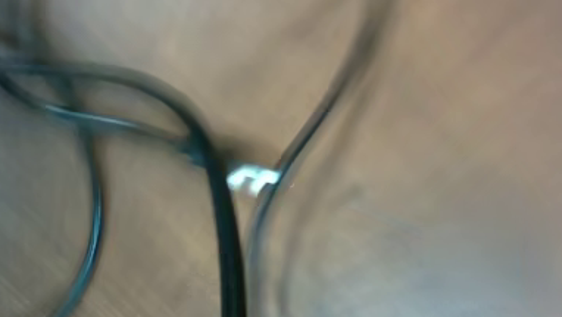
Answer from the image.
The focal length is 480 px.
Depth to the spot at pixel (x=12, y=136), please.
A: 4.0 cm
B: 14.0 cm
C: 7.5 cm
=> B
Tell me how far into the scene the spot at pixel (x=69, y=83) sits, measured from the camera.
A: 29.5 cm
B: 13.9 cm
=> B
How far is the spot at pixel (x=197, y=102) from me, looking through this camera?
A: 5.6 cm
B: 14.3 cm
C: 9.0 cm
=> B
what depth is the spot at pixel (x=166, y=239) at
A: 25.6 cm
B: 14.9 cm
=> B
